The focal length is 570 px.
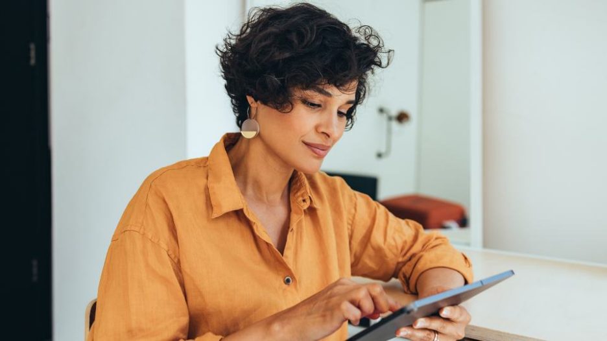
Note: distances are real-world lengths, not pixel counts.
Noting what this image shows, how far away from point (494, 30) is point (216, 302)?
5.03 ft

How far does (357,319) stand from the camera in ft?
3.13

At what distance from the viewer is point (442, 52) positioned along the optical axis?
2145 mm

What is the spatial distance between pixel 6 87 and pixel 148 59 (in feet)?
3.28

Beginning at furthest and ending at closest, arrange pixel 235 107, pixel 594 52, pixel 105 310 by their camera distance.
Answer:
1. pixel 594 52
2. pixel 235 107
3. pixel 105 310

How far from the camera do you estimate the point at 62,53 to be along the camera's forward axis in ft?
8.09

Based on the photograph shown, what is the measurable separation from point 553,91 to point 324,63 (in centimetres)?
119

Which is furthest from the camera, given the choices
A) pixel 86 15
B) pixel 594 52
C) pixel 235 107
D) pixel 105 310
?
pixel 86 15

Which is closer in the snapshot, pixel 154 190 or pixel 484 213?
pixel 154 190

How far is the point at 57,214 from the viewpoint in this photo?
8.48ft

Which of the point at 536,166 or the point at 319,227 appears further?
the point at 536,166

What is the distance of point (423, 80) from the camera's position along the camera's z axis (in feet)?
7.14

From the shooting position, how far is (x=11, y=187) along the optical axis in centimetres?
273

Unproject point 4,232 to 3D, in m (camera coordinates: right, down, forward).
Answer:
(-1.44, 0.30, 2.74)

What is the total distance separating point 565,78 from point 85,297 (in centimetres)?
212

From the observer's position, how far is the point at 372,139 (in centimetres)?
230

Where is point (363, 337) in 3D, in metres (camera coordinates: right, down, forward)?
(0.10, 0.27, 0.92)

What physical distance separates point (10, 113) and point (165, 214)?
196 cm

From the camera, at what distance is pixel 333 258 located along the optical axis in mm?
1363

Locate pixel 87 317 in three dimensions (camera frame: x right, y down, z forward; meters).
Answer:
(-0.46, 0.31, 1.20)

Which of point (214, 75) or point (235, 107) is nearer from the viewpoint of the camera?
point (235, 107)

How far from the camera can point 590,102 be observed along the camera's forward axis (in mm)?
1951

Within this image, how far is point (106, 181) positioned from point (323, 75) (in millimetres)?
1462
